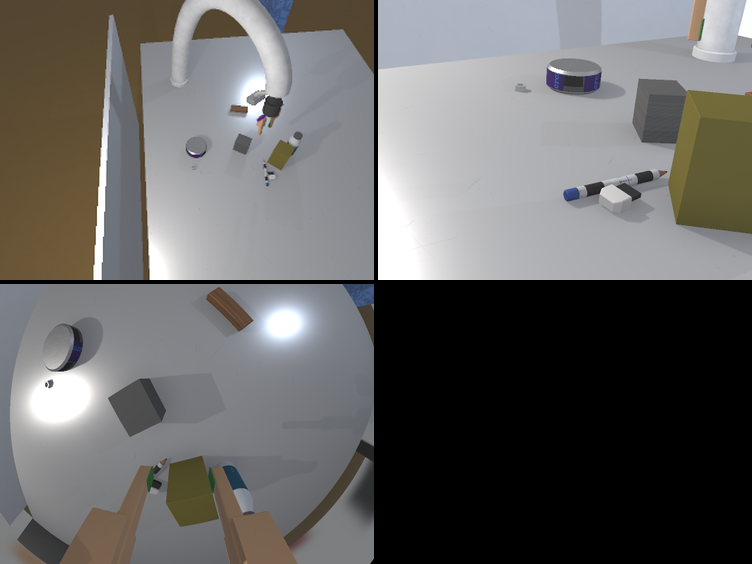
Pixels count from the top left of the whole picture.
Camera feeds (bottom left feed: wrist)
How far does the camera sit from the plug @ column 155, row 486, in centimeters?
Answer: 26.1
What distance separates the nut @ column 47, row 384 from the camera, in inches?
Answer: 7.3
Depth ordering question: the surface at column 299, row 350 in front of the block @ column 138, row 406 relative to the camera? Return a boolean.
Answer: false
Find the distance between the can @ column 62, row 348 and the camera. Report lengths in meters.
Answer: 0.148
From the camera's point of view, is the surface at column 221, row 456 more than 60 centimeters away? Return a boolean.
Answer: false
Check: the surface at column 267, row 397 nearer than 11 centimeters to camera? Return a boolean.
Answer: false
